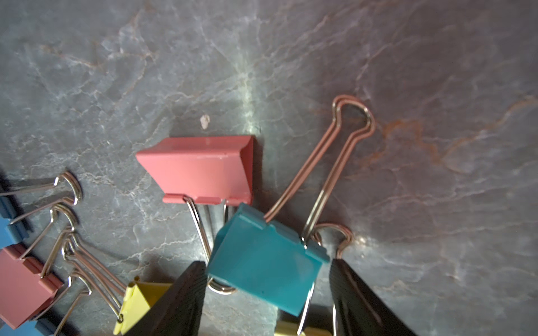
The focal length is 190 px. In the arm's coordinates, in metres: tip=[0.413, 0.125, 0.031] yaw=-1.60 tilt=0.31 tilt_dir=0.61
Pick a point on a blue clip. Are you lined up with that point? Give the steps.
Blue clip: at (264, 260)
Spot straight below the gripper: (266, 273)
Offset right in the image: about -0.001 m
Offset up in the image: about 0.007 m
Image right, in the arm's axes = (cos(yaw), sin(yaw)) = (cos(-1.60), sin(-1.60)) = (-0.029, -1.000)
Image up, in the arm's axes = (-sin(yaw), cos(yaw)) = (1.000, -0.029)
Move = offset right * image right + offset up * image up = -0.001 * (-0.029, -1.000) + 0.007 * (1.000, -0.029) = (0.007, 0.001) m
Goal = tip + move = (0.413, 0.125) + (0.007, 0.001) = (0.420, 0.126) m
Length of the move = sqrt(0.007^2 + 0.001^2) = 0.007 m
Lined up (within 0.02 m)? 0.007 < 0.02, so yes
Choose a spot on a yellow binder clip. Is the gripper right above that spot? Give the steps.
Yellow binder clip: at (284, 326)
Spot straight below the gripper: (266, 273)
Offset right in the image: about 0.009 m
Offset up in the image: about -0.055 m
Image right, in the arm's axes = (cos(yaw), sin(yaw)) = (cos(-1.60), sin(-1.60)) = (-0.029, -1.000)
Image up, in the arm's axes = (-sin(yaw), cos(yaw)) = (1.000, -0.029)
Move = offset right * image right + offset up * image up = 0.009 * (-0.029, -1.000) + (-0.055) * (1.000, -0.029) = (-0.055, -0.007) m
Goal = tip + move = (0.413, 0.125) + (-0.055, -0.007) = (0.358, 0.118) m
Length of the move = sqrt((-0.055)^2 + (-0.007)^2) = 0.055 m
Lined up (within 0.02 m)? 0.055 >= 0.02, so no
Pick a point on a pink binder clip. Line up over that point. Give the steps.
Pink binder clip: at (200, 168)
Spot straight below the gripper: (266, 273)
Offset right in the image: about -0.033 m
Offset up in the image: about 0.049 m
Image right, in the arm's axes = (cos(yaw), sin(yaw)) = (cos(-1.60), sin(-1.60)) = (-0.029, -1.000)
Image up, in the arm's axes = (-sin(yaw), cos(yaw)) = (1.000, -0.029)
Move = offset right * image right + offset up * image up = -0.033 * (-0.029, -1.000) + 0.049 * (1.000, -0.029) = (0.050, 0.032) m
Goal = tip + move = (0.413, 0.125) + (0.050, 0.032) = (0.463, 0.157) m
Length of the move = sqrt(0.050^2 + 0.032^2) = 0.059 m
Lined up to begin with (within 0.02 m)? 0.059 >= 0.02, so no
